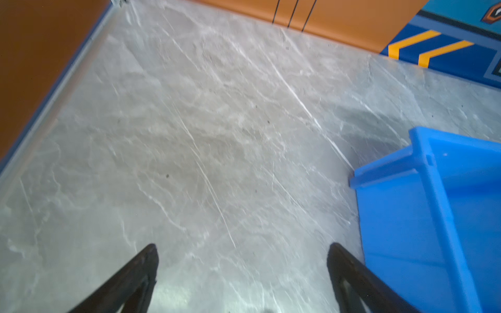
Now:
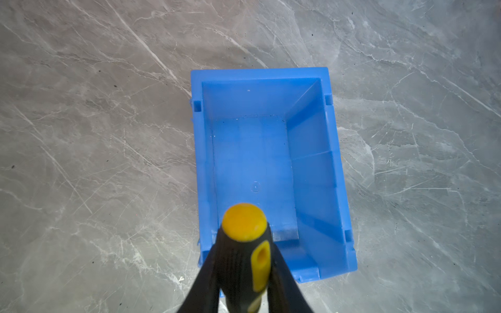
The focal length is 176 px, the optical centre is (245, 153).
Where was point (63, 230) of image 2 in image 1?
[202, 260]
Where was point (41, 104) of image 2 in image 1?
[203, 123]
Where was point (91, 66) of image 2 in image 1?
[250, 101]
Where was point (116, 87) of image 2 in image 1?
[269, 123]
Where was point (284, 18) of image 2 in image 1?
[406, 97]
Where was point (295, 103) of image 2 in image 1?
[454, 174]
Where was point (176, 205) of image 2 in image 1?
[322, 258]
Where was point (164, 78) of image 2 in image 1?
[310, 124]
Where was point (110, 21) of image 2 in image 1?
[268, 70]
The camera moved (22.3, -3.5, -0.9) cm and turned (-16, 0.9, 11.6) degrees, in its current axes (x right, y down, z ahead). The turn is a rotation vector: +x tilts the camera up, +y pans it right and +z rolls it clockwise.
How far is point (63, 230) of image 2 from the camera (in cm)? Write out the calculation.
Same point in image 1: (202, 260)
Lens distortion: small, but non-square pixels can throw off triangulation
Depth ~ 24.9 cm
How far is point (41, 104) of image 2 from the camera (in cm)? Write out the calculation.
Same point in image 1: (203, 123)
Lens distortion: small
Without the rotation = (203, 123) rotated by (16, -0.9, -11.6) degrees = (185, 79)
Parallax in x = 185 - 41 = 144 px
Pixels from centre = 185 - 245 = -60 px
Depth = (focal length * move right - pixels from centre * move ahead) / parallax = (176 * 22.3 - (-60) * (-0.9)) / 144 = (3924.8 - 54) / 144 = 3870.8 / 144 = 26.9 cm
